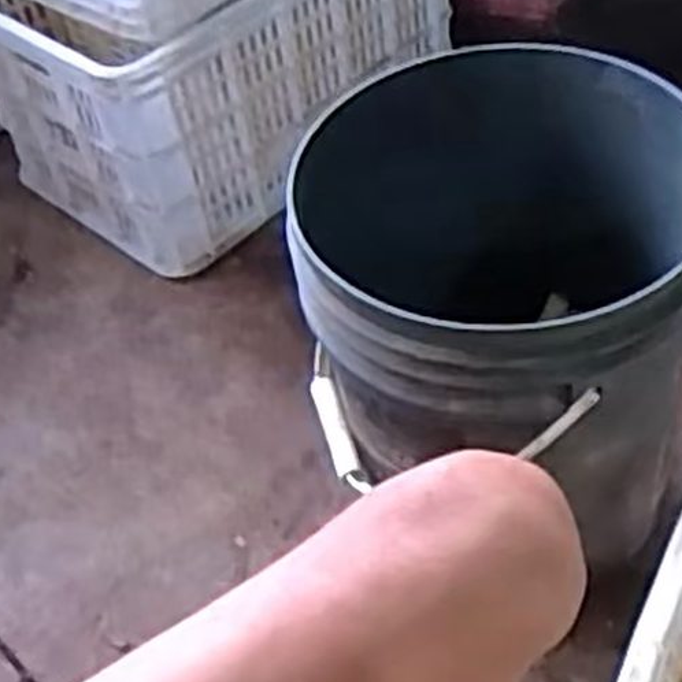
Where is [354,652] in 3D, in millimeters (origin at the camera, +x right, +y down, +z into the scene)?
(5, 122, 431)

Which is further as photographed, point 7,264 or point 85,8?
point 7,264

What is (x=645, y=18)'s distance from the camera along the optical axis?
5.103 ft

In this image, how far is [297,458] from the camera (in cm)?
107.4

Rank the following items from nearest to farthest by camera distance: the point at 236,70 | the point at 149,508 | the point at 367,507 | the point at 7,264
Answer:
the point at 367,507 → the point at 149,508 → the point at 236,70 → the point at 7,264

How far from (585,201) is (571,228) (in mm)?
25

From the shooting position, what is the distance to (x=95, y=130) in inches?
45.48

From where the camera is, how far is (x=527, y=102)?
2.800 ft

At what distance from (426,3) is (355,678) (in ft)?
3.55

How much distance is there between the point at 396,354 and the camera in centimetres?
69.6

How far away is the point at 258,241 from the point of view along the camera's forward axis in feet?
4.28

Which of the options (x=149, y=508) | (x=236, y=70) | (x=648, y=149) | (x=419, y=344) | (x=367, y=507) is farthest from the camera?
(x=236, y=70)

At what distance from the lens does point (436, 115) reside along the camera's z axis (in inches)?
34.56

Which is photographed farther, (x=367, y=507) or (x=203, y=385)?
(x=203, y=385)

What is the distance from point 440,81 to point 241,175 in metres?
0.45

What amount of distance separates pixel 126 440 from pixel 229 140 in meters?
0.35

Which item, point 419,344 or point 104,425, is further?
point 104,425

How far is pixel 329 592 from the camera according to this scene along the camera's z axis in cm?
44.4

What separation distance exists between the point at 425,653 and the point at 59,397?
814mm

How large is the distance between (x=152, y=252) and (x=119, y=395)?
0.21m

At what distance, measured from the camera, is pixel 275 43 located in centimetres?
119.4

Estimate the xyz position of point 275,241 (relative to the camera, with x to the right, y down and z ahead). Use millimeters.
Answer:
(-78, -119, 1295)

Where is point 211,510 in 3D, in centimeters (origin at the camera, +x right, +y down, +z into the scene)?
(-12.4, 16.2, 105.4)
